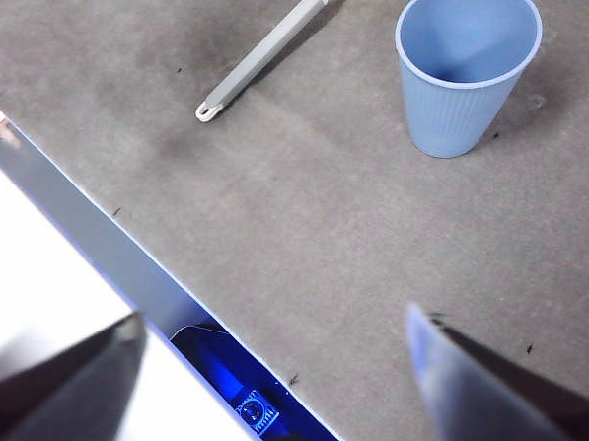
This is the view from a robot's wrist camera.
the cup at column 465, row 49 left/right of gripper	right
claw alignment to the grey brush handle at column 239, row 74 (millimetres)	38 to the left and 62 up
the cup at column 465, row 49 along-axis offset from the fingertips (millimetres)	233
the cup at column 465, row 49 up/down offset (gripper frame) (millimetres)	81 up
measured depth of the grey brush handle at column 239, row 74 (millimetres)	416
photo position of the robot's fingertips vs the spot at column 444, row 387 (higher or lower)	higher
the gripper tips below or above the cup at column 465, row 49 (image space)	below
